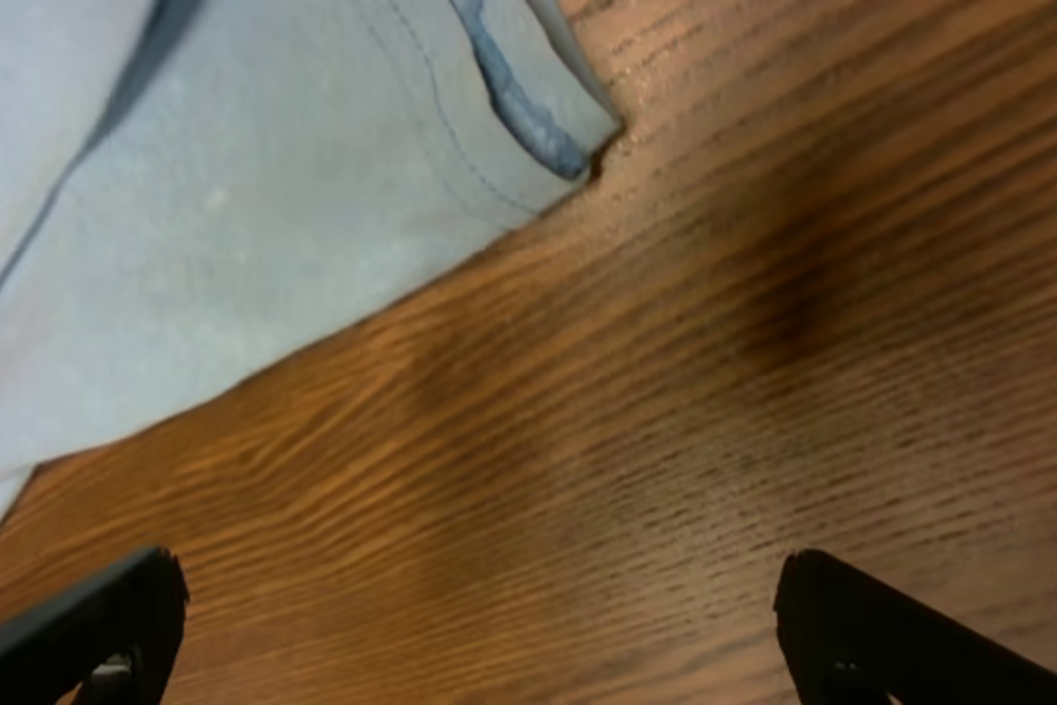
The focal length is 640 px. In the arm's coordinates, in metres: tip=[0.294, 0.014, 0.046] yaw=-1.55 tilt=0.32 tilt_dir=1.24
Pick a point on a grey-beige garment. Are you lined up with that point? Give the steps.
Grey-beige garment: at (100, 267)
Going straight down, the gripper lands at: (553, 427)
Error right in the image: about -0.128 m
Error up in the image: about 0.030 m
Image right, in the arm's axes = (cos(yaw), sin(yaw)) = (cos(-1.55), sin(-1.55)) = (0.021, -1.000)
Image up, in the arm's axes = (-sin(yaw), cos(yaw)) = (1.000, 0.021)
Move = error right * image right + error up * image up = -0.128 * (0.021, -1.000) + 0.030 * (1.000, 0.021) = (0.027, 0.129) m
New position = tip + move = (0.294, 0.014) + (0.027, 0.129) = (0.321, 0.143) m
Distance to move = sqrt(0.027^2 + 0.129^2) = 0.132 m
Lined up (within 0.02 m)? 0.132 >= 0.02, so no
